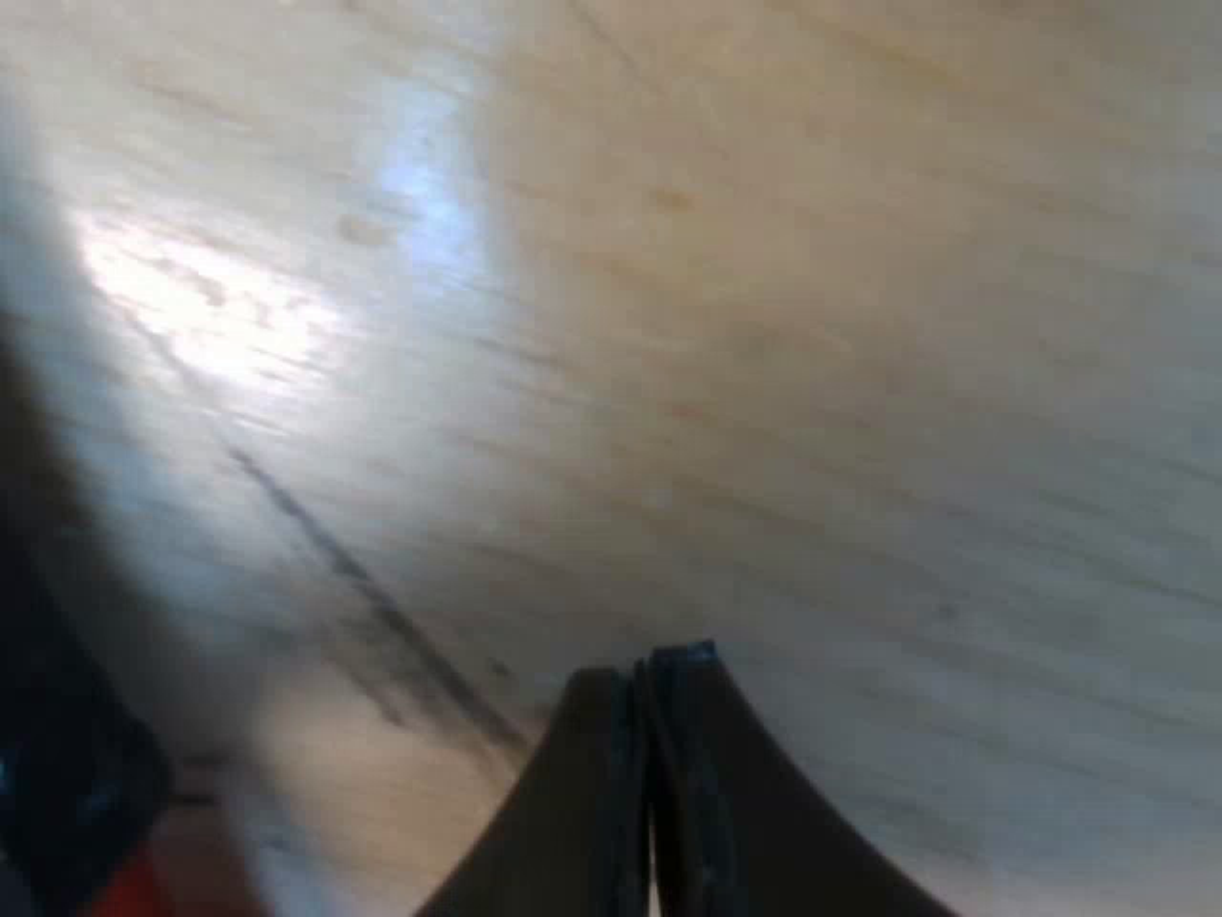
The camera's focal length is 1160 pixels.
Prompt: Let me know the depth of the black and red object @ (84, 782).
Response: 11.1 centimeters.

